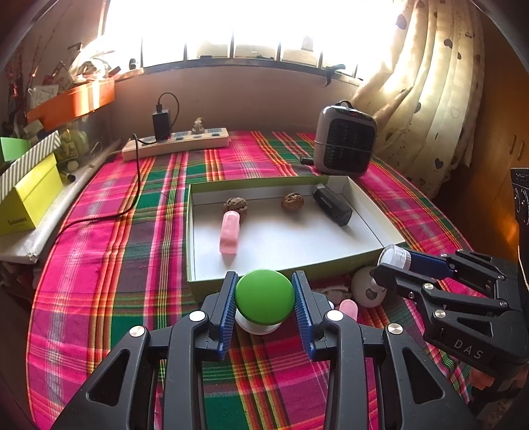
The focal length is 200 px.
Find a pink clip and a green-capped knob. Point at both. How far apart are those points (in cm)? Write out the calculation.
Pink clip: at (230, 221), depth ≈ 21.4 cm
Green-capped knob: at (265, 299), depth ≈ 10.1 cm
Offset in the image plane ≈ 5.5 cm
Depth offset = 21.4 - 10.1 = 11.3 cm
Total distance = √(offset in the image plane² + depth offset²) = √(5.5² + 11.3²) = 12.6 cm
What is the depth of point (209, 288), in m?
0.15
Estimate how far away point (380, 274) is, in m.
0.13
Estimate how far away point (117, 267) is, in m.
0.18
